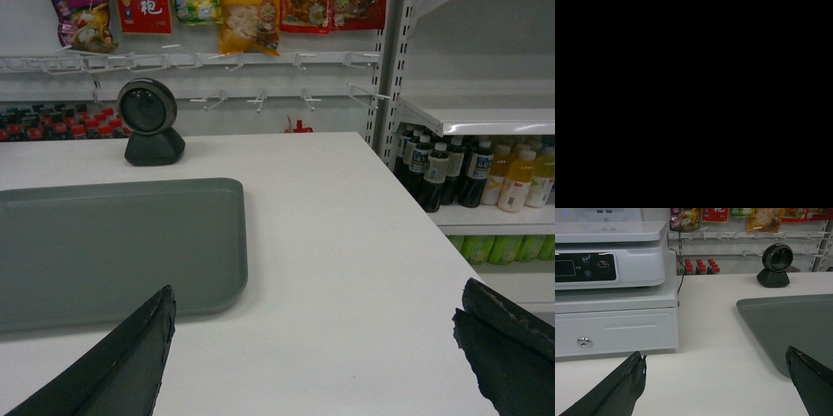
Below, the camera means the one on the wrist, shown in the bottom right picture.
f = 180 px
distance, fingertips to the drawer at 611,295 (mm): 226
